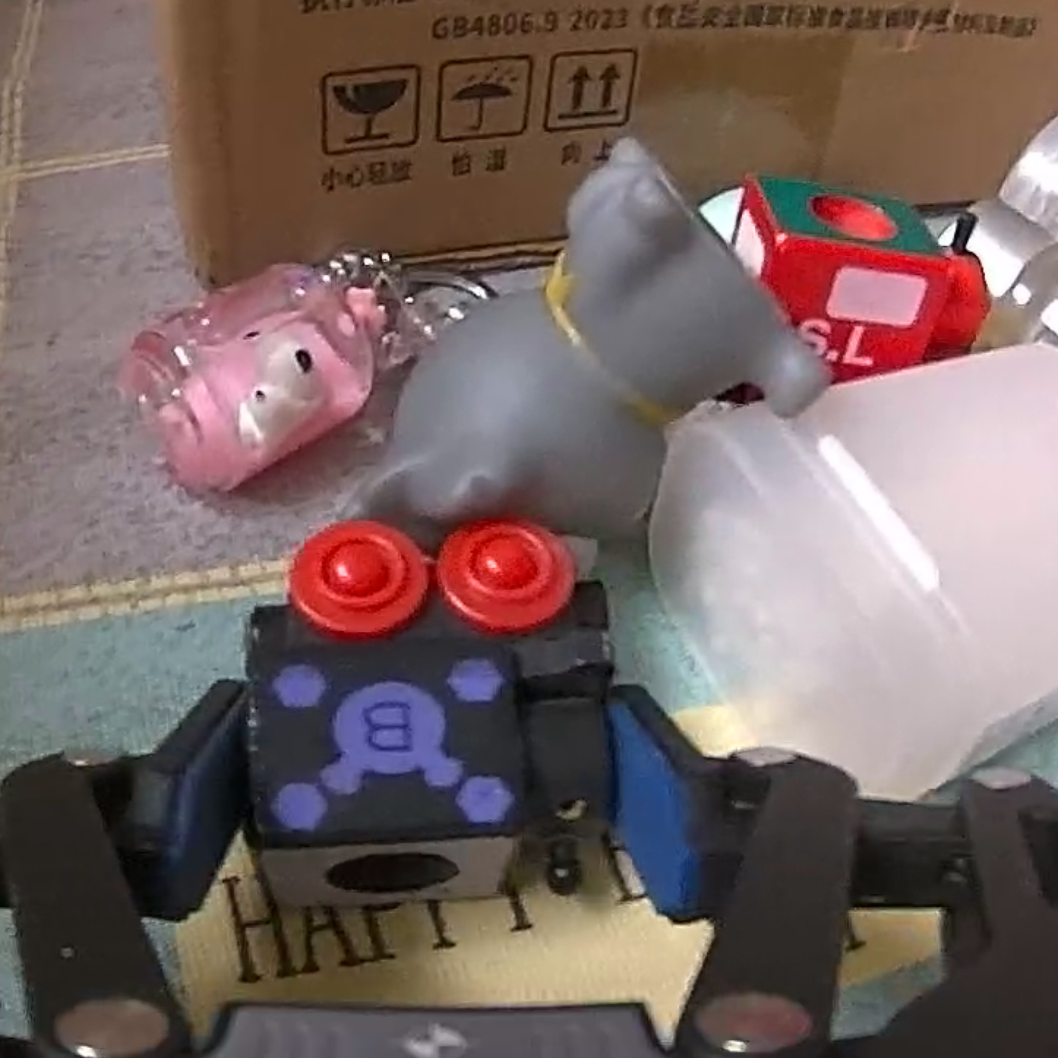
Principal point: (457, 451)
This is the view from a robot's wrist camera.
**Question:** how far is the pink keychain from the camera along each axis (x right, y down, z forward)? give three numbers in millimetres.
**Answer:** -30, -14, 193

